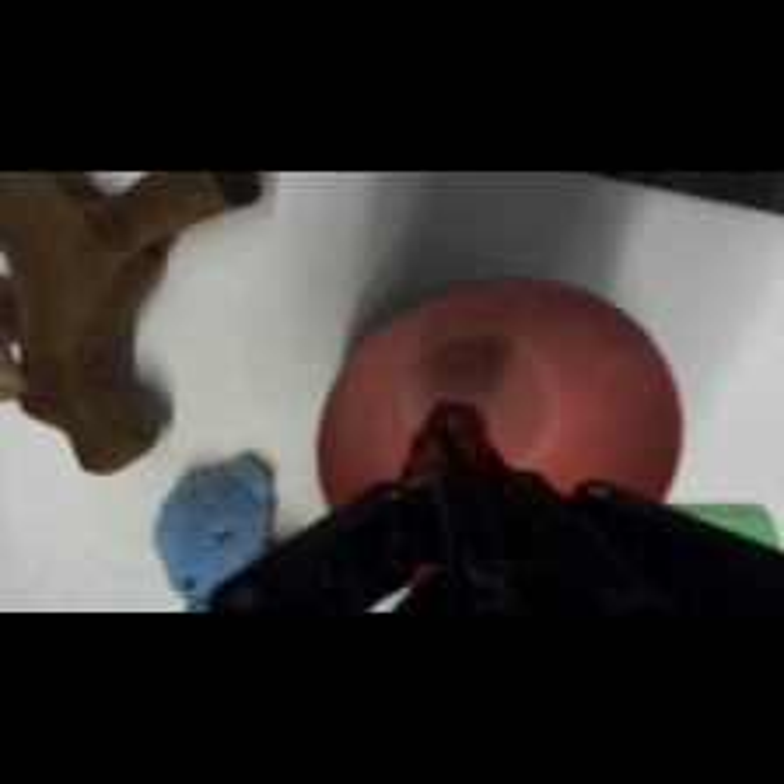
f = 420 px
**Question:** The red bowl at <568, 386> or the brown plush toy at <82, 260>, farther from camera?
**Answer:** red bowl

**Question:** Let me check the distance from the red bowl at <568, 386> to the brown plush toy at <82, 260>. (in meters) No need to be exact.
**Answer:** 0.25

